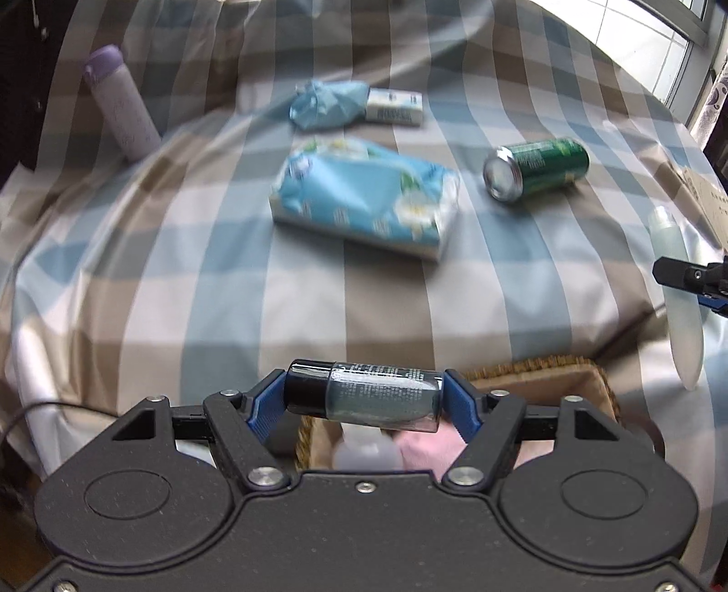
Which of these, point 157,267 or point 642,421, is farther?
point 157,267

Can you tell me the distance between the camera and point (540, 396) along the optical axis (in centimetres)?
22.9

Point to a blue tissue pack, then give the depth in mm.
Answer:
[364, 196], 244 mm

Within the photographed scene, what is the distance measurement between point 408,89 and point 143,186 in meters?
0.380

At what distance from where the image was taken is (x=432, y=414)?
12.1 cm

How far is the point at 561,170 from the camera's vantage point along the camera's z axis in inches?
11.80

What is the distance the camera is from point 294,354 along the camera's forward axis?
230mm

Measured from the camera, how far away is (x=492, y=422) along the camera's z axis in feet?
0.258

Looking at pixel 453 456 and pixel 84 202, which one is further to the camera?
pixel 84 202

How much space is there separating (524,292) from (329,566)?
26.2cm

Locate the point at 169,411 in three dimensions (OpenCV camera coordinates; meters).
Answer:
(-0.056, 0.032, 0.080)

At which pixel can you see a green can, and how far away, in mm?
[537,169], 284 mm

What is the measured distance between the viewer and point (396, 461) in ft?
0.628

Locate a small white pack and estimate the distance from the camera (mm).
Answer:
(394,107), 382 mm

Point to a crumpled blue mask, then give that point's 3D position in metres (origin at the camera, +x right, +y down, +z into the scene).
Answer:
(328, 105), at (-0.046, -0.234, 0.366)

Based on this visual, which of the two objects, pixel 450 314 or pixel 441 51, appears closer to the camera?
pixel 450 314

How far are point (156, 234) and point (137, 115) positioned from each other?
9.17 inches

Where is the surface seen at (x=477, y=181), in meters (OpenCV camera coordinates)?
(0.118, -0.122, 0.331)

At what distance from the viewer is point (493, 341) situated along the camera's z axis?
240 mm

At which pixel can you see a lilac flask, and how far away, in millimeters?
(123, 109), 323 millimeters

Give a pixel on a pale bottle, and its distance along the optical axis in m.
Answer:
(364, 453), 0.185 m

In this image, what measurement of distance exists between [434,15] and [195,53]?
38.7 cm

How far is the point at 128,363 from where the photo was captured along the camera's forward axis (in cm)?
21.7
